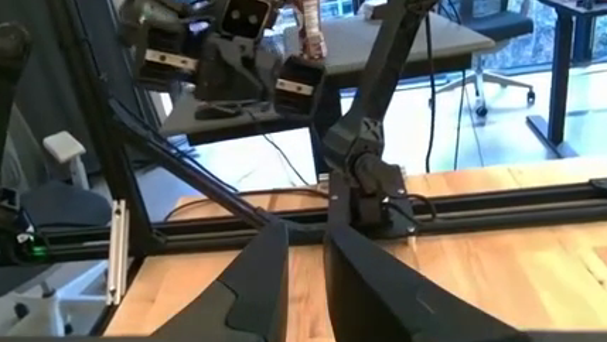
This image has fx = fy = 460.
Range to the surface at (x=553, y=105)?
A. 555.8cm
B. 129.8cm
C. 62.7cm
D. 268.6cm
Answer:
D.
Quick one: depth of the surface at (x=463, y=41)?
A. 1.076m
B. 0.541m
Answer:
A.
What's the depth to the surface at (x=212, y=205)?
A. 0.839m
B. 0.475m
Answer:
A.
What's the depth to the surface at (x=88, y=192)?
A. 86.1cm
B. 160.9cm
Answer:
B.
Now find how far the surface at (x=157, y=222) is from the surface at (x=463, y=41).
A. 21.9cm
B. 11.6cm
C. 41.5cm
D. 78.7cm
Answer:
D.
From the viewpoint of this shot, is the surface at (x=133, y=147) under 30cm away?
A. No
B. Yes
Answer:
A.
